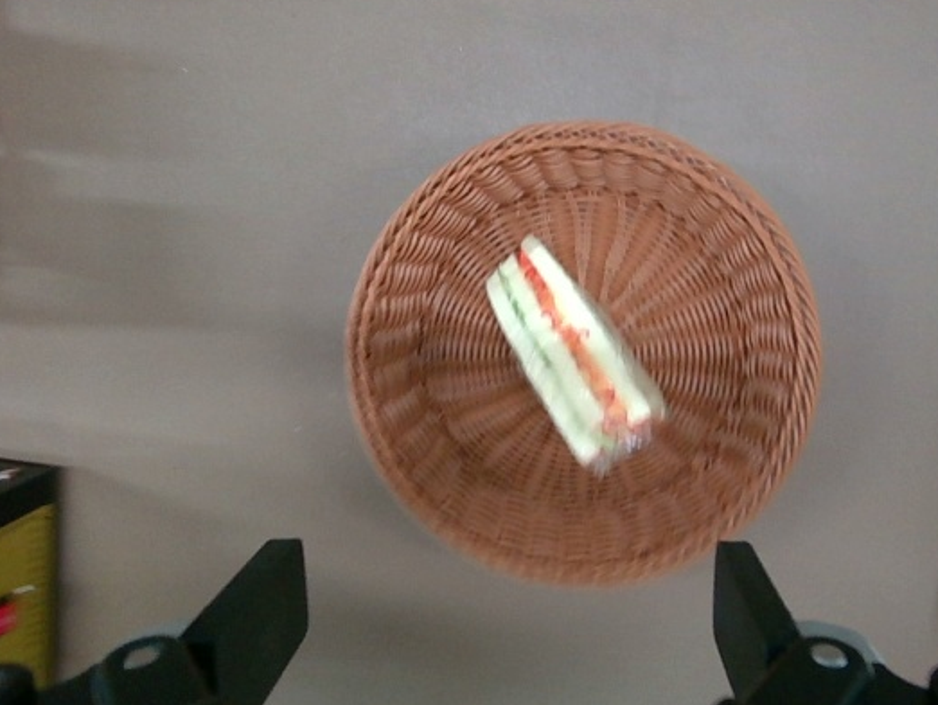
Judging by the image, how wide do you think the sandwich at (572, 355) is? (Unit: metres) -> 0.054 metres
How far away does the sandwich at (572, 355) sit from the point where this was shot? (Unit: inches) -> 15.2 inches
